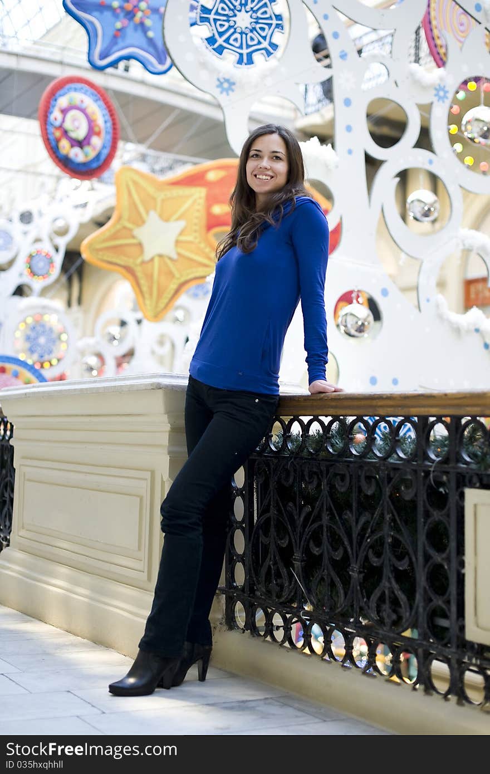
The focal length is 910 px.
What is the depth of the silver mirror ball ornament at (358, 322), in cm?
641.8
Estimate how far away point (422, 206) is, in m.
6.48
